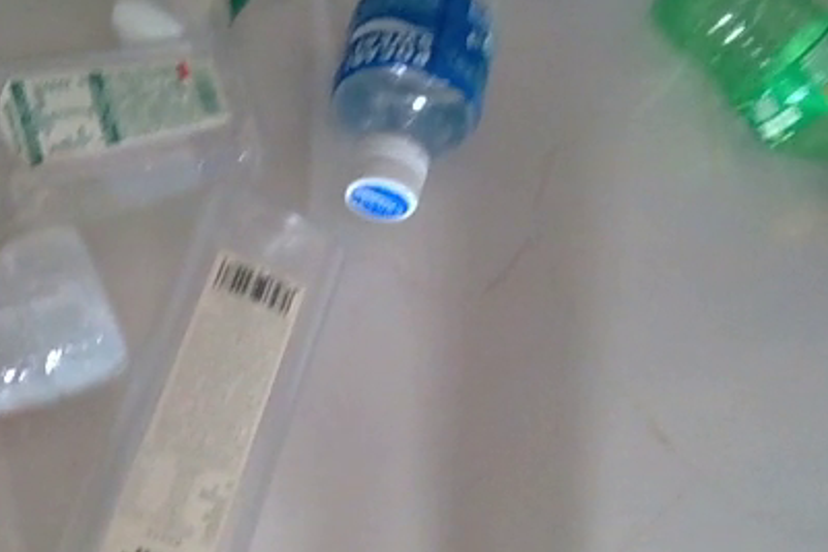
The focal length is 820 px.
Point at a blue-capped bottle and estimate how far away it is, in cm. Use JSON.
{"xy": [411, 77], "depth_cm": 31.6}
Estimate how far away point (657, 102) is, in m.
0.429
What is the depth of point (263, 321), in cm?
27.3
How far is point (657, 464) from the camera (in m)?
0.375
